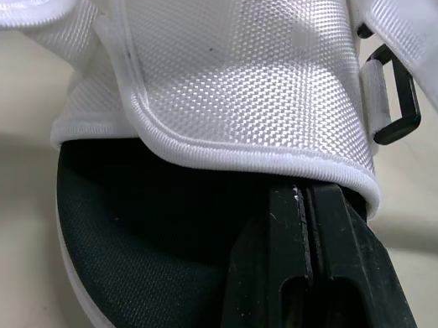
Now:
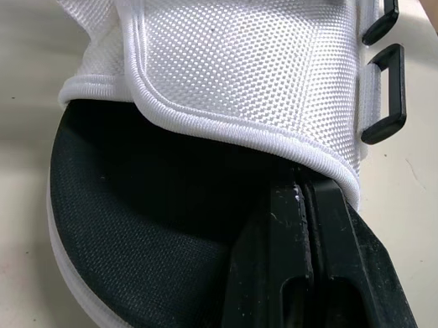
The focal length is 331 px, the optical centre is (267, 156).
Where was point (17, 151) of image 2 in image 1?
[28, 204]
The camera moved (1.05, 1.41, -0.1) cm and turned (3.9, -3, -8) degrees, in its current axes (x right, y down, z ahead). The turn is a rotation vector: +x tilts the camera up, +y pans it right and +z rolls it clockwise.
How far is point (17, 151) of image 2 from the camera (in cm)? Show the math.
Match in image 1: (28, 204)
Lens distortion: too large to triangulate
Depth by eye: about 10.9 cm
